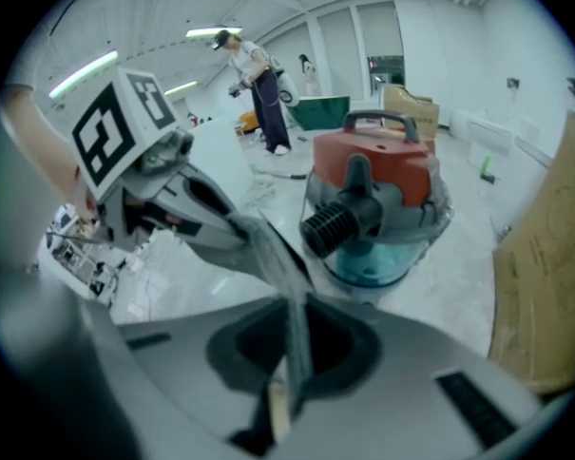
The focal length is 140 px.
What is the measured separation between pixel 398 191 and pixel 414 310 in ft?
1.44

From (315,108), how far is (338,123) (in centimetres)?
47.2

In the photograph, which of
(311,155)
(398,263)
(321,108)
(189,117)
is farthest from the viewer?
(189,117)

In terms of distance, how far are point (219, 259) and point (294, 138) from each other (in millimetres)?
2413

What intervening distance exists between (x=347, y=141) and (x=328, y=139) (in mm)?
33

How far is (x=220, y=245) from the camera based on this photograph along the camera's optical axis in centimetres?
14.3

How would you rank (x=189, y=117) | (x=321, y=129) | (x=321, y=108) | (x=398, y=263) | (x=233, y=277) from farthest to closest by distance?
1. (x=189, y=117)
2. (x=321, y=129)
3. (x=321, y=108)
4. (x=233, y=277)
5. (x=398, y=263)

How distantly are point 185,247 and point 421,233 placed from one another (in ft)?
3.53

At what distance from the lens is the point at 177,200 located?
0.340 feet

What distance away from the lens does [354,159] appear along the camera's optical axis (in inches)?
4.95

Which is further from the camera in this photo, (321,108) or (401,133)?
(321,108)

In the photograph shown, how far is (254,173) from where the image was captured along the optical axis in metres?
1.35

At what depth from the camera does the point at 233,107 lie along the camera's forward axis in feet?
13.23

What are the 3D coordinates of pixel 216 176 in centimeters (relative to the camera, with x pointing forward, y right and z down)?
(88.8, -49.0, -36.1)

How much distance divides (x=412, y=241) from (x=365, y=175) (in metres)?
0.14

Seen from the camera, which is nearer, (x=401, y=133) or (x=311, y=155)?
(x=401, y=133)

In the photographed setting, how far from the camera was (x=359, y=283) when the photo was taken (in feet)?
1.10

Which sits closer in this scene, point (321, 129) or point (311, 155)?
point (311, 155)

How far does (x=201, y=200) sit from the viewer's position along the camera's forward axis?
0.499 ft

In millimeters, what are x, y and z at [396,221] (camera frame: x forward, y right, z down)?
(167, 152, -10)

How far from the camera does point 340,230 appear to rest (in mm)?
143

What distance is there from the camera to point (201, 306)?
529mm

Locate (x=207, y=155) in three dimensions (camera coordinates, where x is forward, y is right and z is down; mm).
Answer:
(794, -520, -473)
